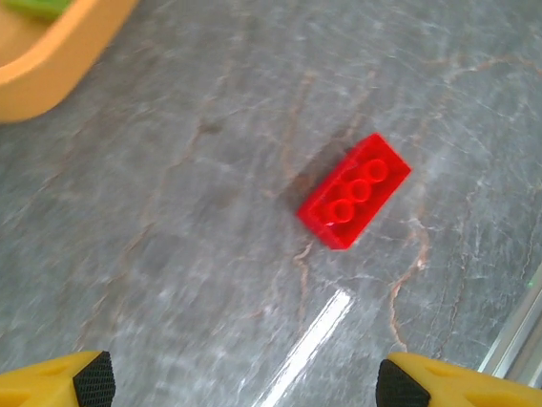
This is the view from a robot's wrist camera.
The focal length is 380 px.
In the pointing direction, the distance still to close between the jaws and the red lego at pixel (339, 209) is 0.123 metres.
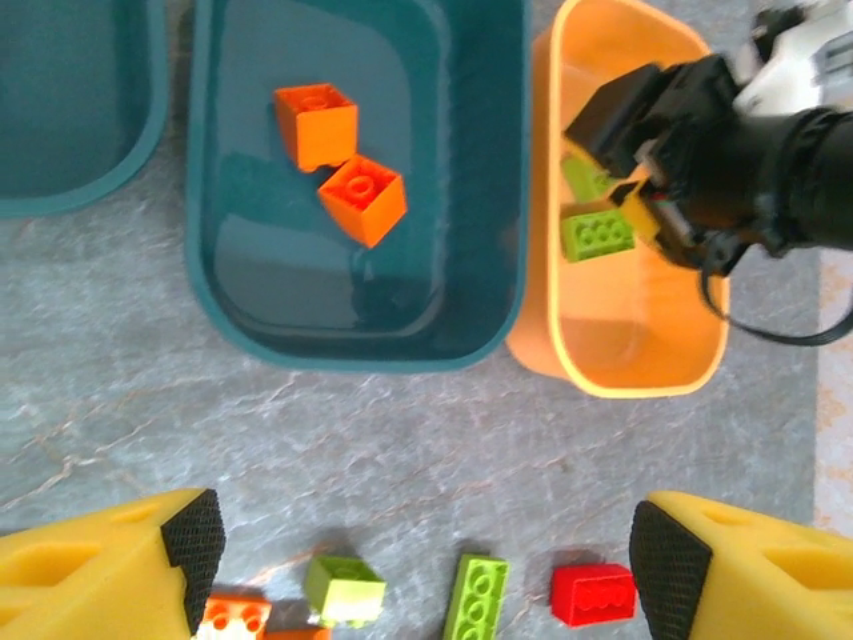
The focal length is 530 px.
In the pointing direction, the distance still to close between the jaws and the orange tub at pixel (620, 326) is 0.288 metres.
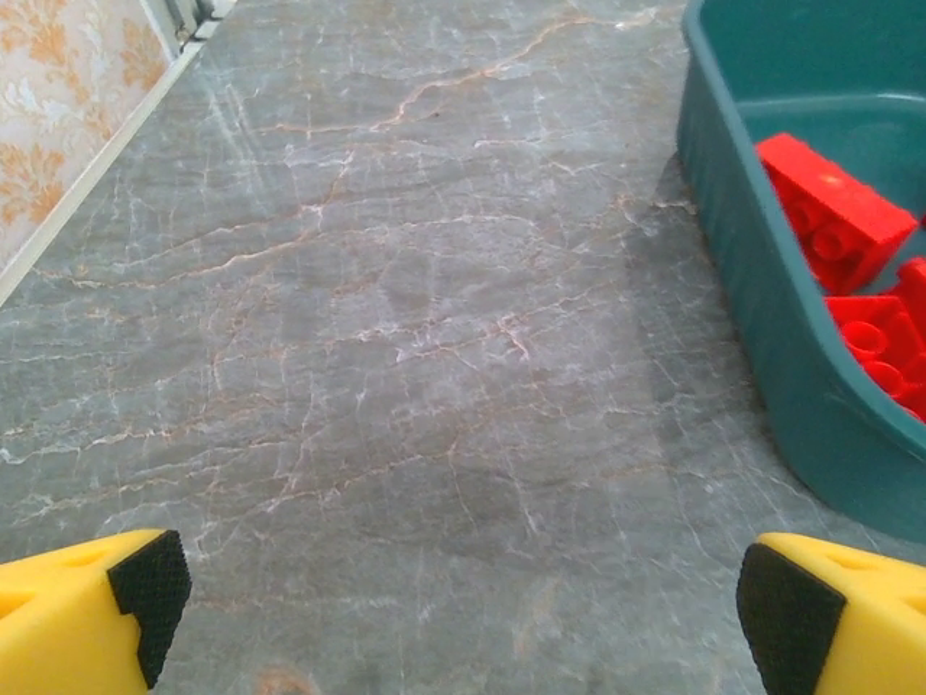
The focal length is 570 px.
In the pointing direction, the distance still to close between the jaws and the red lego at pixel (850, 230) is 0.136 metres.
